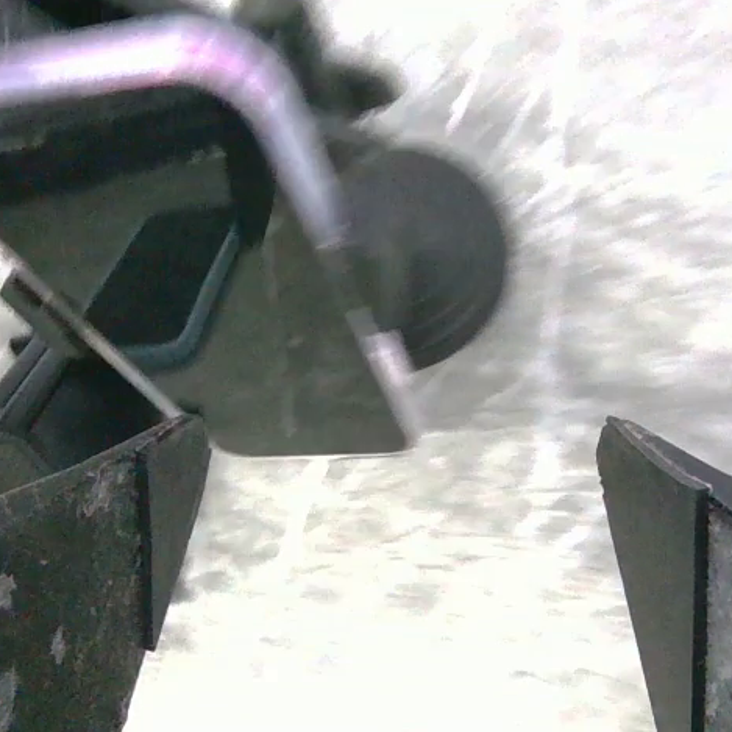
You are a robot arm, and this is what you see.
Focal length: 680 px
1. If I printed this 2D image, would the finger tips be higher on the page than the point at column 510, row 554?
Yes.
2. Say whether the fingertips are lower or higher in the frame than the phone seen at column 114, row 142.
In the frame, the fingertips appear lower than the phone seen at column 114, row 142.
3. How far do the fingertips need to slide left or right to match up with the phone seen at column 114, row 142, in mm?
52 mm to the left or so.
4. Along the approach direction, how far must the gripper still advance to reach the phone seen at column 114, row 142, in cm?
About 2.8 cm.
